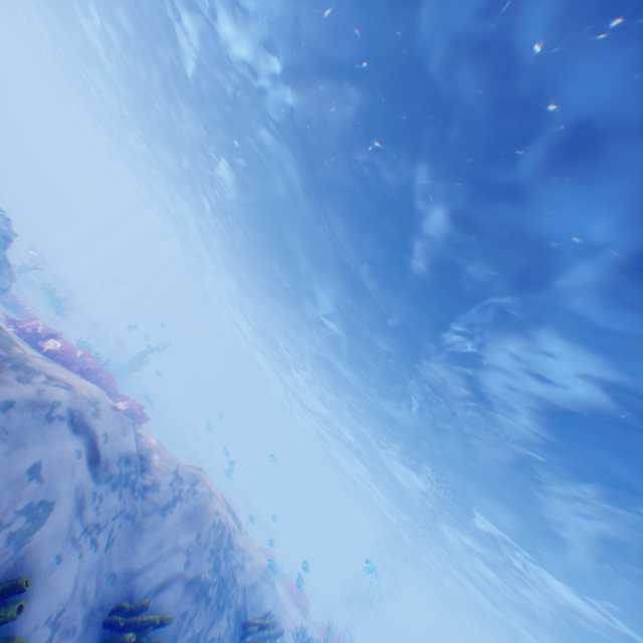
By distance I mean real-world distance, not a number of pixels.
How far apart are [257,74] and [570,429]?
1712 cm

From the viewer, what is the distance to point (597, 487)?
441 inches

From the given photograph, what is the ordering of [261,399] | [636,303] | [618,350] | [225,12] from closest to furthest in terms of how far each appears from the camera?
1. [636,303]
2. [618,350]
3. [225,12]
4. [261,399]

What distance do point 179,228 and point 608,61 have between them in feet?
134

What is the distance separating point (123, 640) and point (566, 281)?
1097 cm

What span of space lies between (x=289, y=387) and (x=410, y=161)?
119 ft

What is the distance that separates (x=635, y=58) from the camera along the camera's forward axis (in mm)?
5277

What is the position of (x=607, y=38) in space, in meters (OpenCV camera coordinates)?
(4.79, -4.74, 5.38)

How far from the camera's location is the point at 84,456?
4582mm

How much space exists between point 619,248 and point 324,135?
9444mm

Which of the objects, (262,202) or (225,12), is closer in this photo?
(225,12)

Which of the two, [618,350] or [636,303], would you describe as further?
[618,350]

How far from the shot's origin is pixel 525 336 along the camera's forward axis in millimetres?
9922

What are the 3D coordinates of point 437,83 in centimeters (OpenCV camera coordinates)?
(281, -575, 778)

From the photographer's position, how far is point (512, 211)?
812 centimetres

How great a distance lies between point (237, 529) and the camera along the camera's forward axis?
8.18 meters

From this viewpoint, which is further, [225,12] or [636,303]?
[225,12]

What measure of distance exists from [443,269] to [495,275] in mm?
1781

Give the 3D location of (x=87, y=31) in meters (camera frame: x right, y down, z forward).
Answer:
(-17.77, -22.05, 24.45)

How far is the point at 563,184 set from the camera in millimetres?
6996

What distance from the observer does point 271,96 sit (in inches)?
498

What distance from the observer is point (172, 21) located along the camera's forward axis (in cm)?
1498

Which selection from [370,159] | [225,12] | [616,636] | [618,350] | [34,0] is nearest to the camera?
[618,350]
